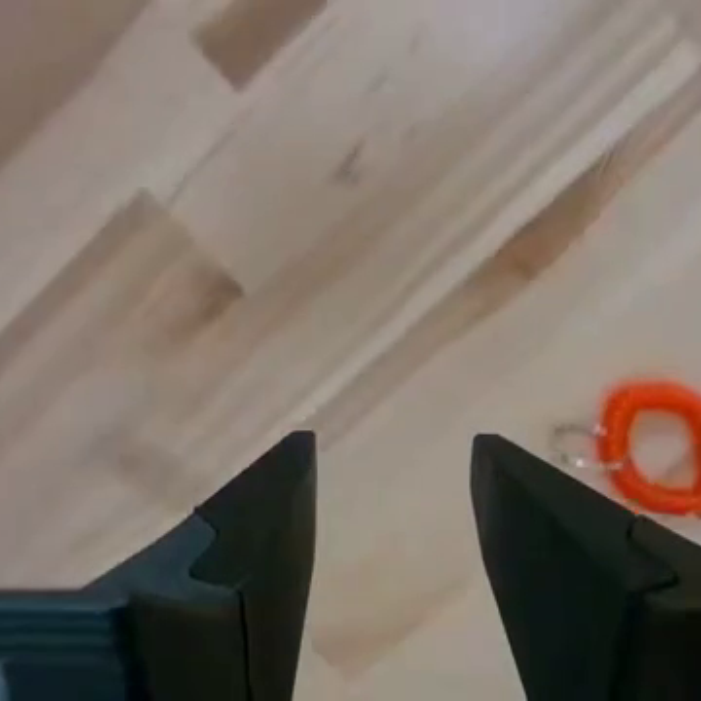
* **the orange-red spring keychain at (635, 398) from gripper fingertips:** 15 cm
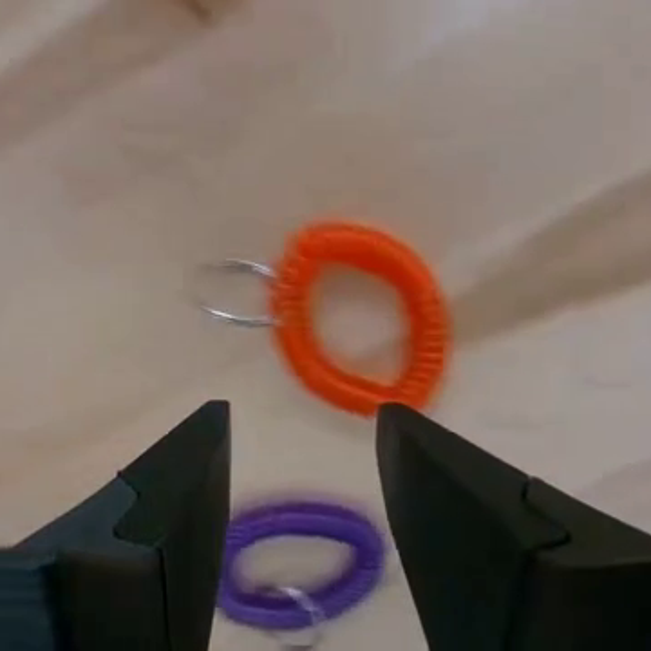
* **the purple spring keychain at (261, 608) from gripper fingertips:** 12 cm
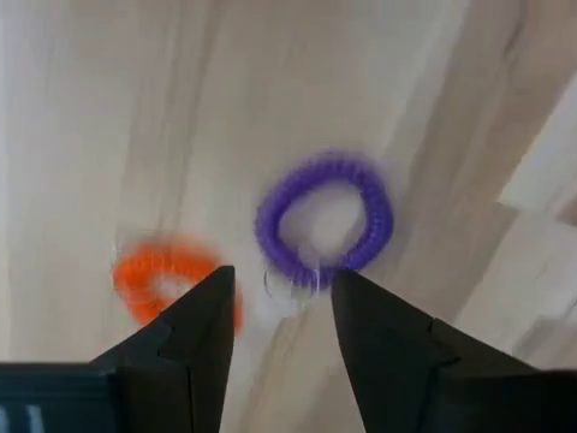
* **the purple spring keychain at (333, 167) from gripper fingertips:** 5 cm
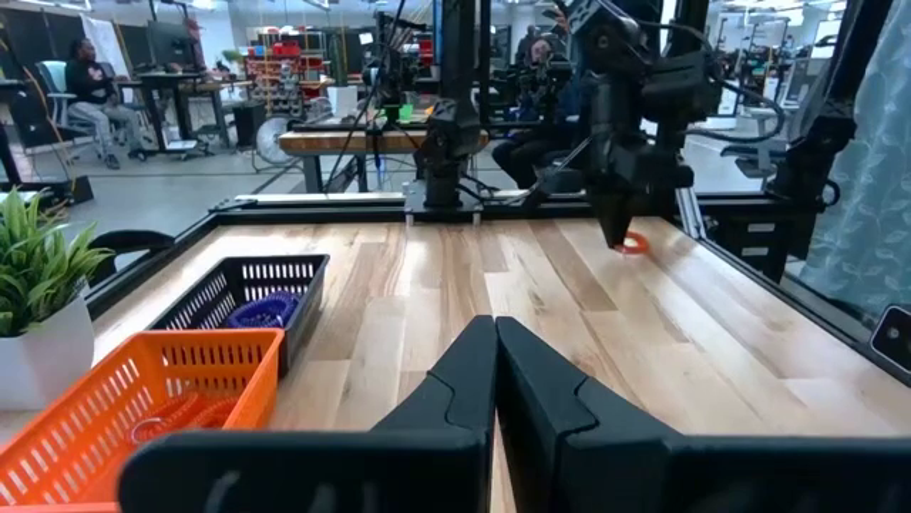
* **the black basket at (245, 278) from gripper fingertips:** 45 cm
